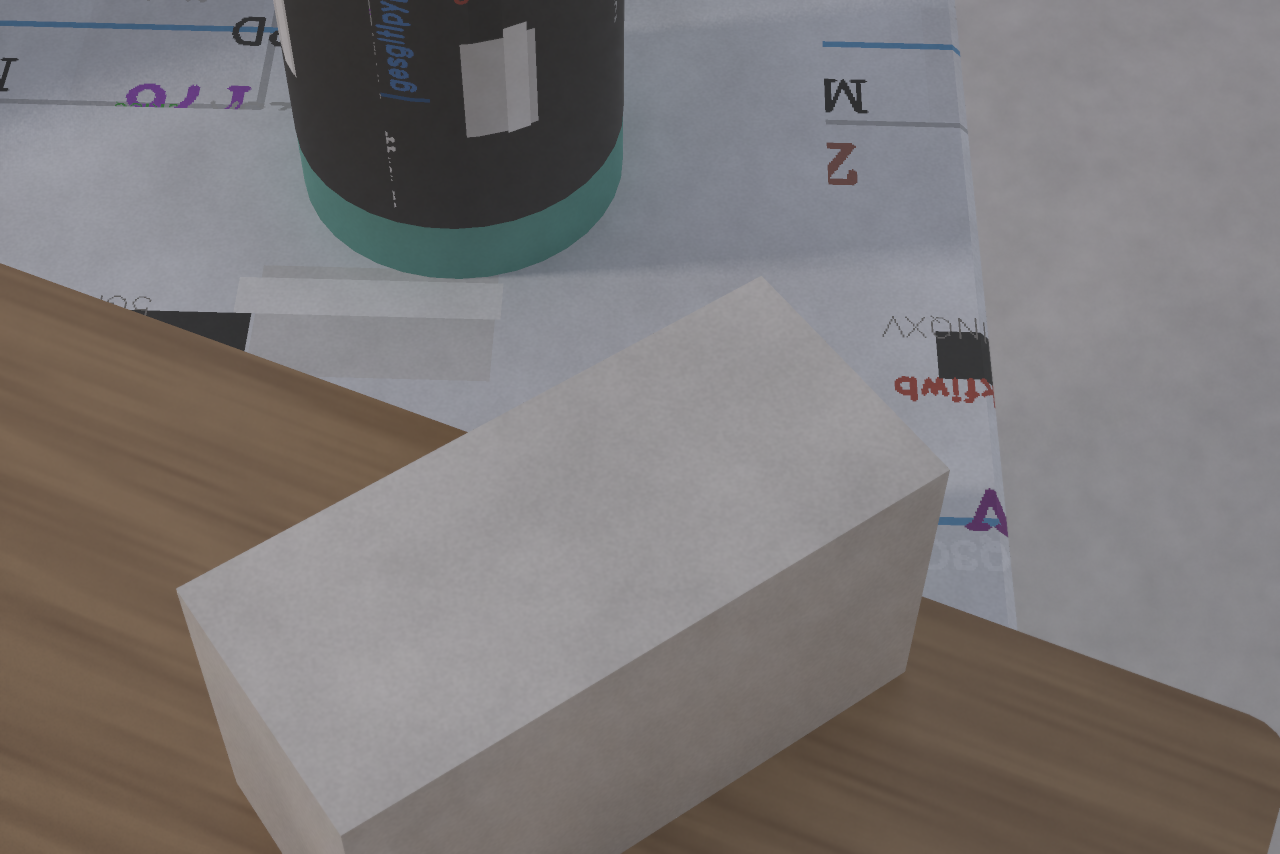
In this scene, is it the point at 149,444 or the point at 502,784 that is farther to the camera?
the point at 149,444

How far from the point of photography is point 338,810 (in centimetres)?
27.8

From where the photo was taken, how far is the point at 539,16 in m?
0.368

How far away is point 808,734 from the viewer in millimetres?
354

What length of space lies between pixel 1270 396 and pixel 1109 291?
0.136m

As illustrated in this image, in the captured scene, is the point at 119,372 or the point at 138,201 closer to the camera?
the point at 119,372

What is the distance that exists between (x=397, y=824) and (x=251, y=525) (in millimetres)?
109

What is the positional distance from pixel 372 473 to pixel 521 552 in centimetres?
9.0

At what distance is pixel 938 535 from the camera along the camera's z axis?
14.96 inches

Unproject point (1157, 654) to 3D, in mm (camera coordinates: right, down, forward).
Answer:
(324, 142, 1285)

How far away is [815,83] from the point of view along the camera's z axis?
1.483 ft

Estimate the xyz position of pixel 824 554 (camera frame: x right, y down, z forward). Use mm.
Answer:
(28, 19, 307)

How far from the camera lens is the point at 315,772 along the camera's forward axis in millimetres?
281

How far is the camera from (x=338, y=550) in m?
0.303

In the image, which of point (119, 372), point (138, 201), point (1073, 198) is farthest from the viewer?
point (1073, 198)

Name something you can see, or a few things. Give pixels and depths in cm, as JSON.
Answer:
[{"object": "block", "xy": [579, 602], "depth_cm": 29.8}]

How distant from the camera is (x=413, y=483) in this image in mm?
311

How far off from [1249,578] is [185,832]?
3.556 ft
